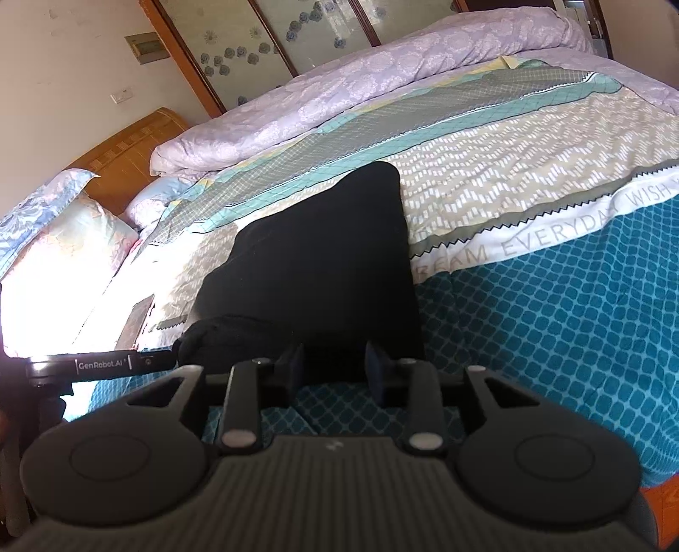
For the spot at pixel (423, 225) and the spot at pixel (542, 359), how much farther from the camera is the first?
Roughly 16.3 centimetres.
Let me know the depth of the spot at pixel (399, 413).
Roughly 18.0 centimetres.
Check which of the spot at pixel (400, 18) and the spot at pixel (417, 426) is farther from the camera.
The spot at pixel (400, 18).
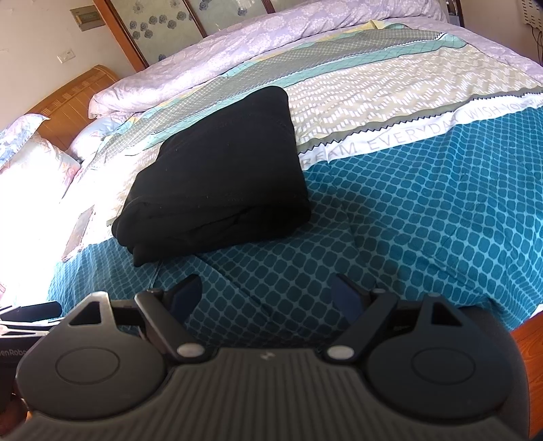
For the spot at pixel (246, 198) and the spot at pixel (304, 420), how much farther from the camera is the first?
Roughly 16.6 centimetres.
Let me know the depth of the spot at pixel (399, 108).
Roughly 30.4 centimetres.
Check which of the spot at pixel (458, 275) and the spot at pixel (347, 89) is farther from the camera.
The spot at pixel (347, 89).
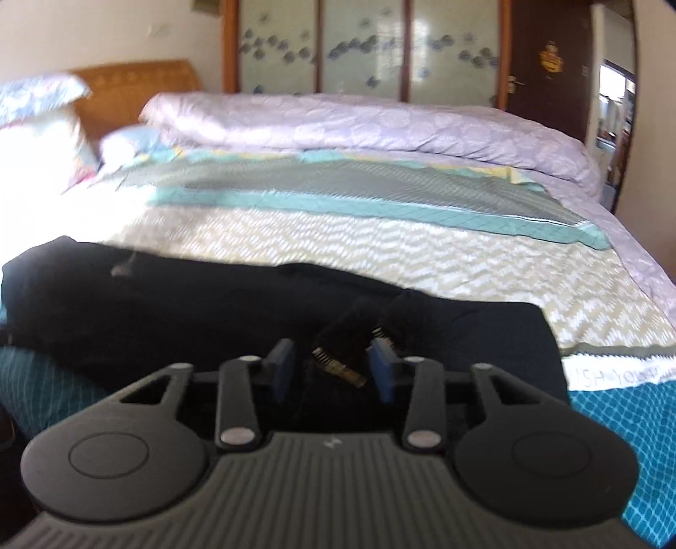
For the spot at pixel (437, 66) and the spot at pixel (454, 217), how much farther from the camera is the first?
Roughly 121.5 centimetres.
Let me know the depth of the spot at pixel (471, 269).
Roughly 37.5 centimetres.
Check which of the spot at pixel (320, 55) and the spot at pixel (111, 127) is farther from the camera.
The spot at pixel (320, 55).
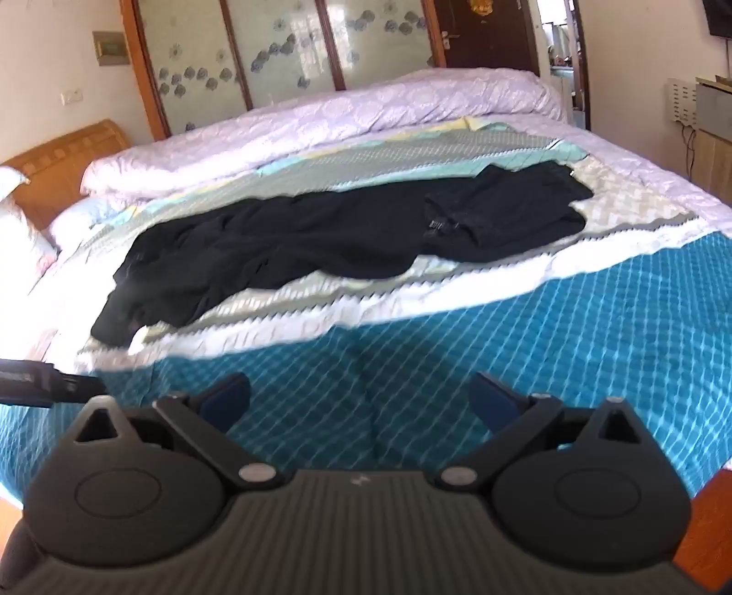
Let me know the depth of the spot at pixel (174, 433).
Roughly 6.8 centimetres.
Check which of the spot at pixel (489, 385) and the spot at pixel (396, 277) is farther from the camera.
The spot at pixel (396, 277).
